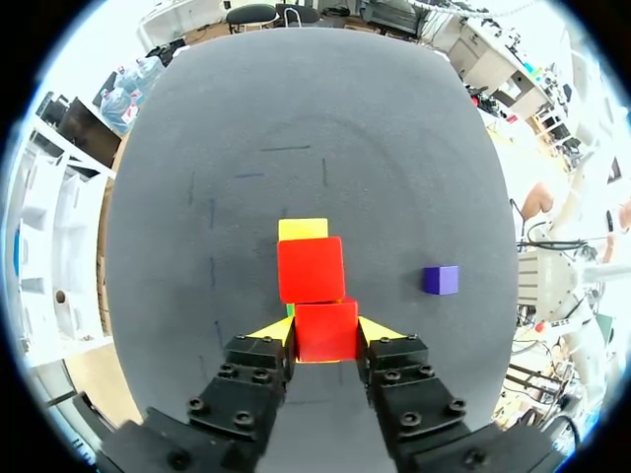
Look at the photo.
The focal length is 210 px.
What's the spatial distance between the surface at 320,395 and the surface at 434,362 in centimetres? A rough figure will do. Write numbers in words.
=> Fifteen centimetres.
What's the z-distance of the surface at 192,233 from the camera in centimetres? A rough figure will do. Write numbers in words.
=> Twenty centimetres.
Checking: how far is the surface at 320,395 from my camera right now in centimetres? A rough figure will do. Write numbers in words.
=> Nineteen centimetres.
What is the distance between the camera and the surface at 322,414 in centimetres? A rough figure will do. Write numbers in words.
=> Nineteen centimetres.
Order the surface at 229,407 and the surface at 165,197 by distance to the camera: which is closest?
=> The surface at 229,407.
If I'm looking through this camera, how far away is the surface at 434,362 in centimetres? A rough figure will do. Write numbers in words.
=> Twenty-one centimetres.
